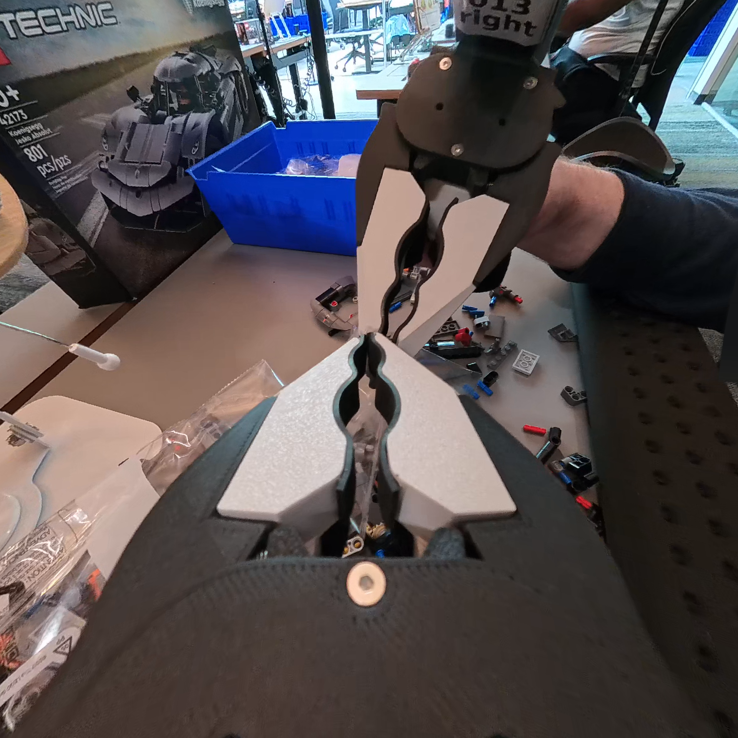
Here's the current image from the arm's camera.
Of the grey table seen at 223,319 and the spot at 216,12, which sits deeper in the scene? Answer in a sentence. From the camera's viewpoint, the farther of the grey table seen at 223,319 and the spot at 216,12 is the spot at 216,12.
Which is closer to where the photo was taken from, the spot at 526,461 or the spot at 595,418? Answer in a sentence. Comparing how far the spot at 526,461 and the spot at 595,418 are from the camera, the nearer is the spot at 526,461.
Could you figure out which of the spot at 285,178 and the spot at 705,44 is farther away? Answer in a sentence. Comparing the spot at 705,44 and the spot at 285,178, the more distant object is the spot at 705,44.
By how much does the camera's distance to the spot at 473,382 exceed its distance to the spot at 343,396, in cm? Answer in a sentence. The spot at 473,382 is more remote from the camera than the spot at 343,396 by 17.7 cm.
